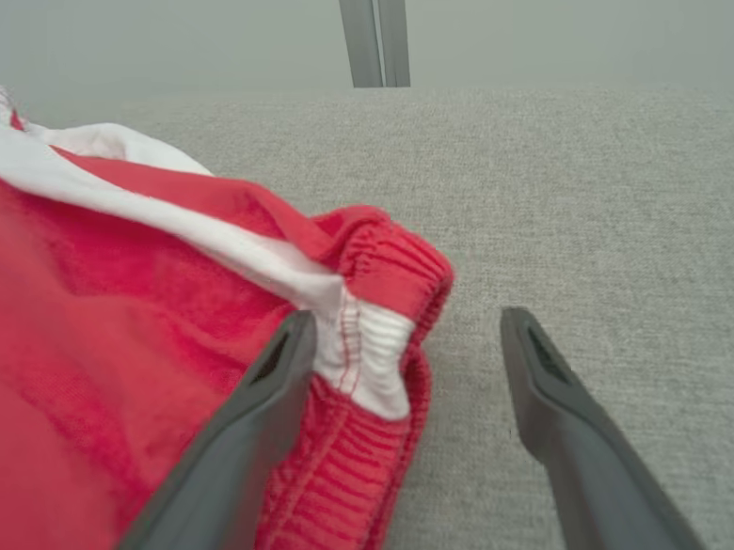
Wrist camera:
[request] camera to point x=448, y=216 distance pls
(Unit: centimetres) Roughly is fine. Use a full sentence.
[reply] In this image, the depth of point x=448, y=216 is roughly 17cm.
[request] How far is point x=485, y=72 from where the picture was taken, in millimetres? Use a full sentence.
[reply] Measured from the camera, point x=485, y=72 is 558mm away.
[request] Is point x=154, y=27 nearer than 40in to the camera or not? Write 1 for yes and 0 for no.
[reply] 1
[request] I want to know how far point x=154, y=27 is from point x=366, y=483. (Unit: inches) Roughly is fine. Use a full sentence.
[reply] The vector from point x=154, y=27 to point x=366, y=483 has a length of 27in.
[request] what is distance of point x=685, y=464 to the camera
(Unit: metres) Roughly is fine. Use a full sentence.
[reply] The camera sees point x=685, y=464 at a depth of 0.10m.
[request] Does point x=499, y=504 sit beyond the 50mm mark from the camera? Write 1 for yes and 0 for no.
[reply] 1
